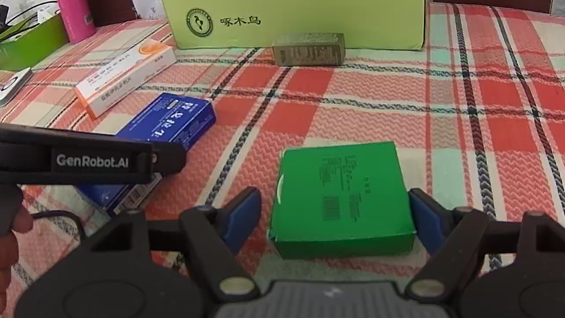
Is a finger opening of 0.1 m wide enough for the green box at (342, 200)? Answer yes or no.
Yes

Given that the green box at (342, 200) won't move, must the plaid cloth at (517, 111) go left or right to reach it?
Left

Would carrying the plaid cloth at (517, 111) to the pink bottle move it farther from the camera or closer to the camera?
Farther

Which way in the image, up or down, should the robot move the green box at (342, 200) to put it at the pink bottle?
Up

